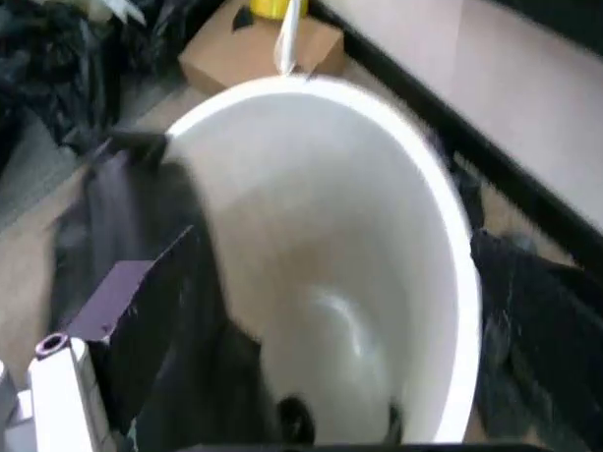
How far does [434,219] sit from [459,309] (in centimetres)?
5.1

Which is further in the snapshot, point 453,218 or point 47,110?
point 47,110

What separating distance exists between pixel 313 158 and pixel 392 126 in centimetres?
8.2

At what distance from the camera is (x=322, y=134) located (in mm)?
261

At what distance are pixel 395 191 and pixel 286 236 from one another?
5.68 inches

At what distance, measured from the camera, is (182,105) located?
2.243 ft

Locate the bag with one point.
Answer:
(134, 249)

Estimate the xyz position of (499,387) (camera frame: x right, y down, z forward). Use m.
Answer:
(0.238, 0.146, 0.385)

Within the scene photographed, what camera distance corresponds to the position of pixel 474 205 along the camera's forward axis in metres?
0.474

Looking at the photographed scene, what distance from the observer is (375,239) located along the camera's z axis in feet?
0.974

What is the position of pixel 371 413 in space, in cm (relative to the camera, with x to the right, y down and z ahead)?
(7.8, 15.7, 35.6)

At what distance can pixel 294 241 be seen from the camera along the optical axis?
1.167 feet

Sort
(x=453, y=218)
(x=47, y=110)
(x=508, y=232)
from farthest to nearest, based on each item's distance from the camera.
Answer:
1. (x=47, y=110)
2. (x=508, y=232)
3. (x=453, y=218)

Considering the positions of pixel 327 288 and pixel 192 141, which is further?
pixel 327 288

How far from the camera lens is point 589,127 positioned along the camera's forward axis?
0.340m

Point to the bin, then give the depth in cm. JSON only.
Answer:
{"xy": [381, 278], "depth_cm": 31.6}

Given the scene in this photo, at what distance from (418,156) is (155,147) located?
17.5cm

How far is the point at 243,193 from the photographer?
0.305m

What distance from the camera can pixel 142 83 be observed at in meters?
0.693
